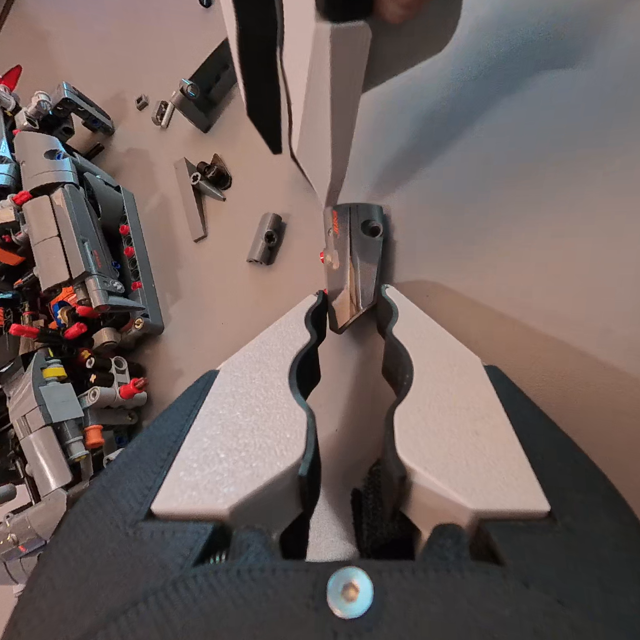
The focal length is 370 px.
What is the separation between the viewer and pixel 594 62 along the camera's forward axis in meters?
0.137

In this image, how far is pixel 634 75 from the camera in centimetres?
12.9

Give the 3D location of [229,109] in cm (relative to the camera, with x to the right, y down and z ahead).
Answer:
(-5.0, -12.0, 22.5)

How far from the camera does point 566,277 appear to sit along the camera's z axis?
0.122 m

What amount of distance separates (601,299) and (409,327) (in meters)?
0.068

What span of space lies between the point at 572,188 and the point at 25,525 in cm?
24.3

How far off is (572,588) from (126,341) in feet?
0.665

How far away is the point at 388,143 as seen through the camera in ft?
0.557

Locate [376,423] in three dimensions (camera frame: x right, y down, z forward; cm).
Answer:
(2.3, 4.0, 14.0)

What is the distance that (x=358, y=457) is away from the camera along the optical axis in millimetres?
140

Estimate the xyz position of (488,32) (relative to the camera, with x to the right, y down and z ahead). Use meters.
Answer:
(0.075, -0.125, 0.161)

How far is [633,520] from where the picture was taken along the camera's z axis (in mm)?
56

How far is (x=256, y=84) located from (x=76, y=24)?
0.297 m

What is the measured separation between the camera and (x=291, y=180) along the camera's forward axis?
0.190 metres

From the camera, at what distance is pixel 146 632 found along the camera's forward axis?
0.046 meters

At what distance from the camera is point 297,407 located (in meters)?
0.082

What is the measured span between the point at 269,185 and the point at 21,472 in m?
0.171
